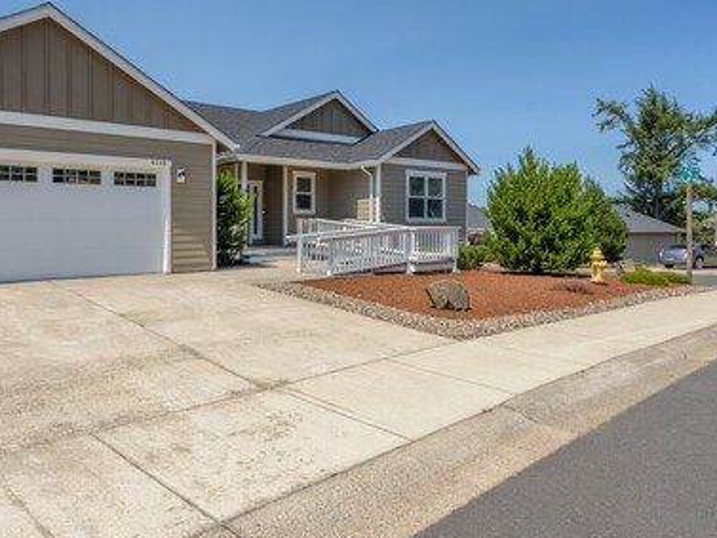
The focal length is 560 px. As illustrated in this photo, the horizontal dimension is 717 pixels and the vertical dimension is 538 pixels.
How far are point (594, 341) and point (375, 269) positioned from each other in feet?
20.6

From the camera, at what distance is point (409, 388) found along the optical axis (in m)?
5.50

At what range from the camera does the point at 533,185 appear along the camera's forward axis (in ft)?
48.5

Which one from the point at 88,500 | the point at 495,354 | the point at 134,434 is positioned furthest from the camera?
the point at 495,354

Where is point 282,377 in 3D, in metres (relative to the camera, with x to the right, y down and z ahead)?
(-0.78, 1.07, 5.69)

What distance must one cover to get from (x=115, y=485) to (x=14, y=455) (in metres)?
0.90

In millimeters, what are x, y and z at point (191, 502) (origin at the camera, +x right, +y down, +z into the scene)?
(-961, 1321, 3257)

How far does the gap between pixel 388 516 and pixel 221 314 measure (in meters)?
5.65

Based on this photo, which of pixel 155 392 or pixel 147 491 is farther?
pixel 155 392

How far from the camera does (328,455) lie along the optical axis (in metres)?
3.95

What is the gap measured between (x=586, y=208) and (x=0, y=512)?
14.5 metres

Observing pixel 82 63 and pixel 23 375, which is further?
pixel 82 63

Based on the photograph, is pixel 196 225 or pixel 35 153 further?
pixel 196 225

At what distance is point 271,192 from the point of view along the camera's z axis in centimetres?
1864

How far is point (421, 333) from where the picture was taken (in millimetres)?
8013

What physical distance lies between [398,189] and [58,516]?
16386 millimetres

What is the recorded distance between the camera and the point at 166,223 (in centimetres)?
1241

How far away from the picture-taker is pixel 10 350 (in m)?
6.19

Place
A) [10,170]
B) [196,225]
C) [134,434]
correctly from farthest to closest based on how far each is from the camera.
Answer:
[196,225]
[10,170]
[134,434]

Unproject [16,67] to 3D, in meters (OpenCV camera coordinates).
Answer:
(-6.68, -3.93, 10.19)

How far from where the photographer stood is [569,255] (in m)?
14.9

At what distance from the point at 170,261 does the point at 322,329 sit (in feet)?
19.9

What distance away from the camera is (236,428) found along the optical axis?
436cm
